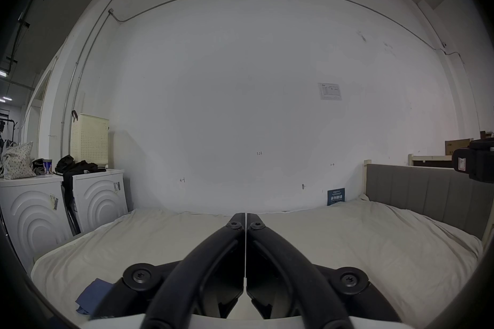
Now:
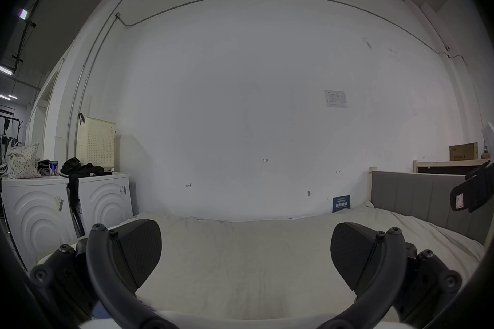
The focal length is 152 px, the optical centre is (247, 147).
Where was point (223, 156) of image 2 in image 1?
[216, 150]
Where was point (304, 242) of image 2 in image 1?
[298, 235]
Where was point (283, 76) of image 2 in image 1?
[277, 69]
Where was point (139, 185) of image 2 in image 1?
[133, 181]
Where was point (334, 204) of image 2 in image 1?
[329, 197]
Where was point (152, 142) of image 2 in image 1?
[145, 137]
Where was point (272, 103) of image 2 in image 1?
[265, 96]
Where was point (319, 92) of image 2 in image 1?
[313, 85]
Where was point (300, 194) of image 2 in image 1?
[295, 187]
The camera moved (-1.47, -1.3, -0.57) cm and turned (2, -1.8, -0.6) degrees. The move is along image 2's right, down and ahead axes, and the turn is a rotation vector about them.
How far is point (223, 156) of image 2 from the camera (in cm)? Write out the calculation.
Match in image 1: (216, 150)
Lens distortion: small
With the camera's turn undone = (216, 150) rotated by (-2, 1.8, 0.6) degrees = (221, 155)
Shift in x = 221 - 223 = -2 px, too small to triangulate
Depth by eye ≈ 119.3 cm
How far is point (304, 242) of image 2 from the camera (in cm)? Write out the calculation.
Match in image 1: (298, 235)
Lens distortion: too large to triangulate
Depth by eye ≈ 67.4 cm
